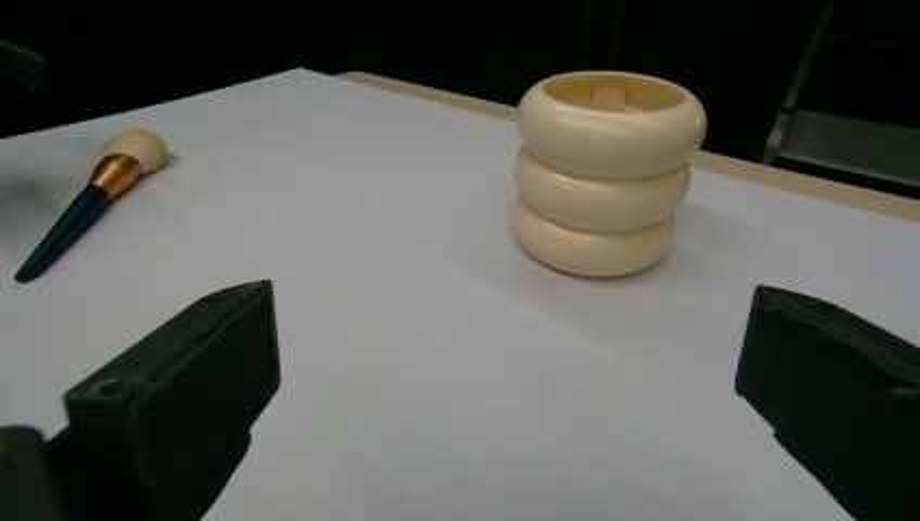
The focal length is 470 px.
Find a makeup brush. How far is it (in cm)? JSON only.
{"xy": [135, 146], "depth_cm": 39.8}
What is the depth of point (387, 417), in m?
0.208
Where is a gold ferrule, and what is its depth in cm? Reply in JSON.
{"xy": [116, 172], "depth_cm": 37.6}
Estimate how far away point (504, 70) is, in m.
1.488
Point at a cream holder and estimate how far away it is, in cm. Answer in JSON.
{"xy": [610, 124], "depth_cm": 23.2}
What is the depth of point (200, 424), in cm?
6.6
